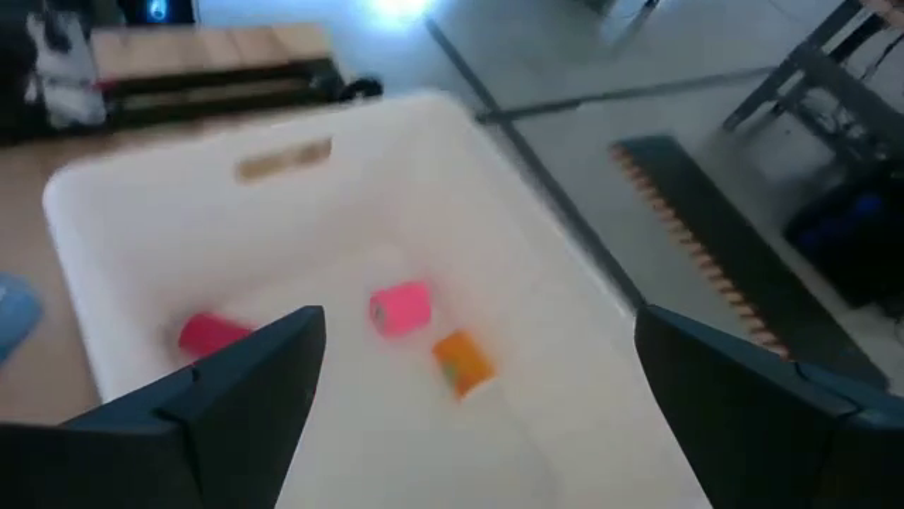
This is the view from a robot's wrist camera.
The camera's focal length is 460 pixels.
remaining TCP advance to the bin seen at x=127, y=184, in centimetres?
19.9 centimetres
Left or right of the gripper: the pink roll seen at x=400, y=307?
left
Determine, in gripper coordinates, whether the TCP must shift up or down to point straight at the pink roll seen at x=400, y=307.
down
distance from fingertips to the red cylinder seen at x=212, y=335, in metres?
0.392 metres
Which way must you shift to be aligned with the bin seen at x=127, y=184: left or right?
left
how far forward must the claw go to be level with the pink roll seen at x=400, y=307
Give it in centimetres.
33.1 centimetres
